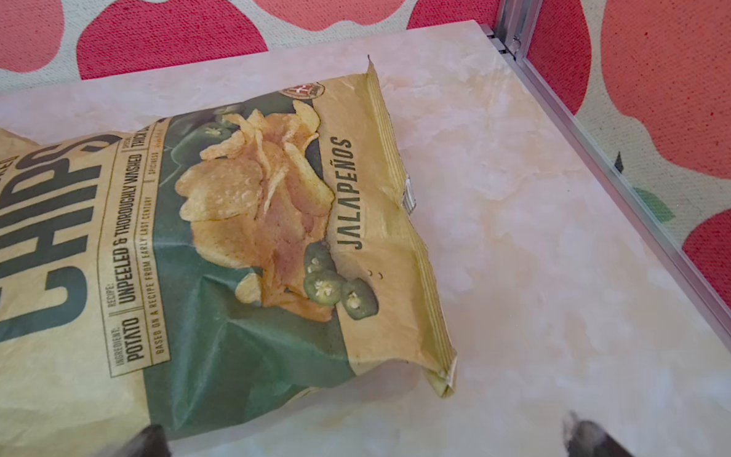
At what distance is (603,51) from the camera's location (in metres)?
0.365

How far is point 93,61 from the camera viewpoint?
410 mm

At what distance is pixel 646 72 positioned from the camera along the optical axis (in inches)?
13.07

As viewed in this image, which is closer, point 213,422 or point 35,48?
point 213,422

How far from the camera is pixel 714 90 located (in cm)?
28.5

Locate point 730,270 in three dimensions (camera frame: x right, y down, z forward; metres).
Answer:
(0.258, 0.028, 0.295)

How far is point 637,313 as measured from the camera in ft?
0.815

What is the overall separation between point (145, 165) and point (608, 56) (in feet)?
1.233

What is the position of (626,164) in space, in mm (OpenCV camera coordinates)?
(225, -52, 355)

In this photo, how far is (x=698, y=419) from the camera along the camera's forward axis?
21.3cm

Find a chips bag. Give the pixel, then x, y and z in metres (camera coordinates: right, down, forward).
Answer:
(156, 254), at (-0.090, 0.010, 0.177)

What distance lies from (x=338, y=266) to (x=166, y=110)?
0.278 metres

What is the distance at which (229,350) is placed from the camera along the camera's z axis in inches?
6.58

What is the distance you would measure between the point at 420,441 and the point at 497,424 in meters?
0.040

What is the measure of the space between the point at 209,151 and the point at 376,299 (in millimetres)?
109

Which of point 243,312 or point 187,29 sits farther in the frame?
point 187,29

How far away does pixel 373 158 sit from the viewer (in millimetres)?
215

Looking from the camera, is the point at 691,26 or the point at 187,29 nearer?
the point at 691,26
